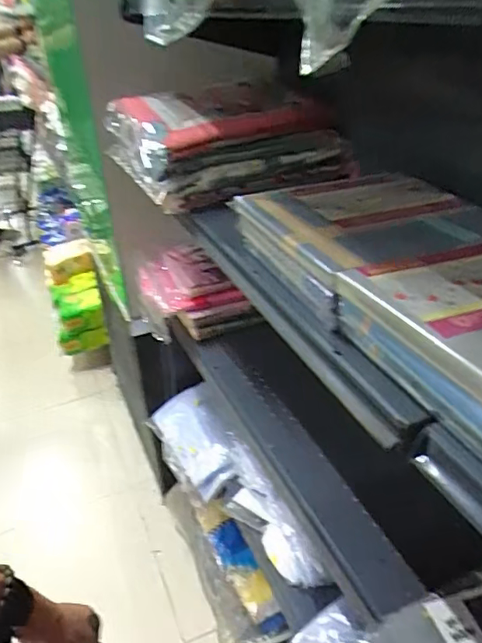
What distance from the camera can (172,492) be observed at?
176.3 centimetres

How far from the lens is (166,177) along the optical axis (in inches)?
36.04

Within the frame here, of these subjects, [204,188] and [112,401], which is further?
[112,401]

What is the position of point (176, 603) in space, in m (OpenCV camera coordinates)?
(-0.197, 0.857, 1.553)

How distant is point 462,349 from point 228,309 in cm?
79.2

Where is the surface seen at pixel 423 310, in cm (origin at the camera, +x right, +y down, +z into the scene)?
(16.2, -1.0, 45.5)

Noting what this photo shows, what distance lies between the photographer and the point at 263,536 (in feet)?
3.68

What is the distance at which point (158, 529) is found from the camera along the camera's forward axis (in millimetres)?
1797

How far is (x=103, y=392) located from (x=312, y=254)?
7.193ft

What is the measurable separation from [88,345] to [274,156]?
1.87m

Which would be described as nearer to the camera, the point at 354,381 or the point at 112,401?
the point at 354,381

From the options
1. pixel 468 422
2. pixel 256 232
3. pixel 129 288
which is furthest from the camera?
pixel 129 288

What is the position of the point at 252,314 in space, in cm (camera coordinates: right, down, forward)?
(2.6, -1.7, 117.1)

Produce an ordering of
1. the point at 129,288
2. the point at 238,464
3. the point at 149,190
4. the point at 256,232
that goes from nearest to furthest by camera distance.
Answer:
1. the point at 256,232
2. the point at 149,190
3. the point at 238,464
4. the point at 129,288

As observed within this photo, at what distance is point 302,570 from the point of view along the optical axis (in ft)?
3.29

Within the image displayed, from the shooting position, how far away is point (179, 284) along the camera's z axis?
124.8cm

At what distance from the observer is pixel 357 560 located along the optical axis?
2.432 feet

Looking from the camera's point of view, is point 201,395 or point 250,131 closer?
point 250,131

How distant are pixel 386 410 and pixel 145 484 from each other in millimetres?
1657

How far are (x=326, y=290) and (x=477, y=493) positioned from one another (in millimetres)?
245

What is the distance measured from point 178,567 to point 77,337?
4.518 feet

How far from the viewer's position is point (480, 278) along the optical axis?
1.626 ft

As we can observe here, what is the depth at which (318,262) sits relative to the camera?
551 mm
